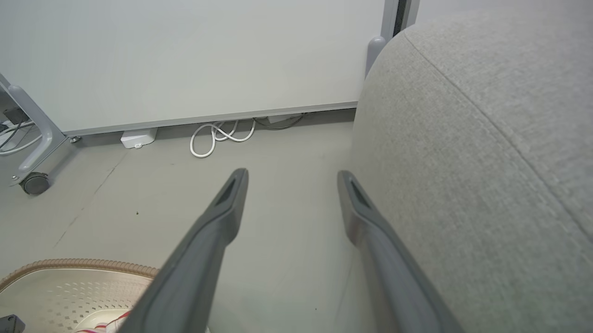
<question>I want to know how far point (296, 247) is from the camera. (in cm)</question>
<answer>43.4 cm.</answer>
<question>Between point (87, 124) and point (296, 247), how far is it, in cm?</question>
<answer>72.5 cm.</answer>
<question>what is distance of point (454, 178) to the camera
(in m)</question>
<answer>0.128 m.</answer>
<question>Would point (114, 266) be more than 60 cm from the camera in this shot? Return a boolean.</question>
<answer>False</answer>
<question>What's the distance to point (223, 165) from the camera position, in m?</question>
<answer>0.612 m.</answer>
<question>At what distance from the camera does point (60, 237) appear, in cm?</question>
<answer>50.1 cm.</answer>
